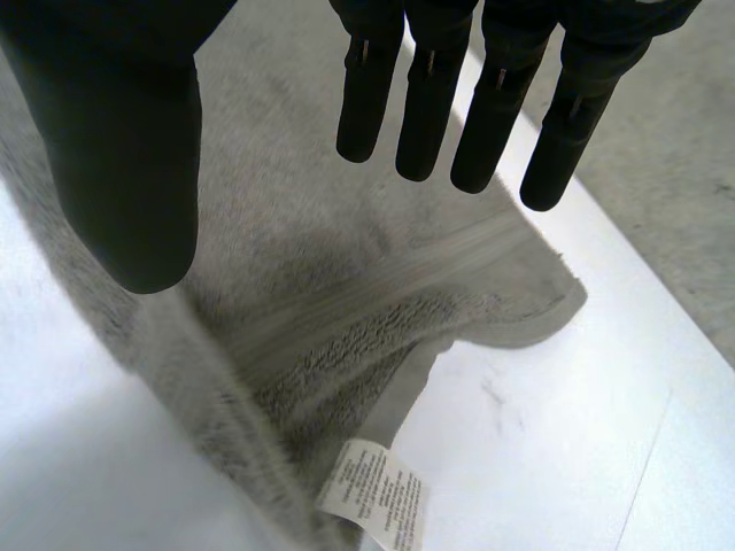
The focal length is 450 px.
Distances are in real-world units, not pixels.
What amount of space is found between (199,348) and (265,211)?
0.301ft

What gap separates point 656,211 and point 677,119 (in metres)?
0.101

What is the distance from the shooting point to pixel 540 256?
15.42 inches

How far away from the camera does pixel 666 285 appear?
1.721 feet

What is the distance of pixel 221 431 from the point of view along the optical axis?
177mm

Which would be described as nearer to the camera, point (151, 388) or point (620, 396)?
point (151, 388)

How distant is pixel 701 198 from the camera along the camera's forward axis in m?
0.488

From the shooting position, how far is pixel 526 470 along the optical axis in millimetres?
254

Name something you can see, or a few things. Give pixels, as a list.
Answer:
- white label (373, 493)

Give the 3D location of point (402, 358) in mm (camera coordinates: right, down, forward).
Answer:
(21, 48, 248)

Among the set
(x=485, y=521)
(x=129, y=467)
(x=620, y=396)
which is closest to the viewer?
(x=129, y=467)

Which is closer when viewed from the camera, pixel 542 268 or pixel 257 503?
pixel 257 503

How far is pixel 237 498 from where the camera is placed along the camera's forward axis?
0.553ft

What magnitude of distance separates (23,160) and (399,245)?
0.202 m

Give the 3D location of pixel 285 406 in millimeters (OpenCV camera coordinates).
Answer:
(-34, 60, 199)

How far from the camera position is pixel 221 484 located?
0.549 feet

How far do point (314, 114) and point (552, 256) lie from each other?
0.790ft

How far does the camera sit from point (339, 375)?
22.2 cm
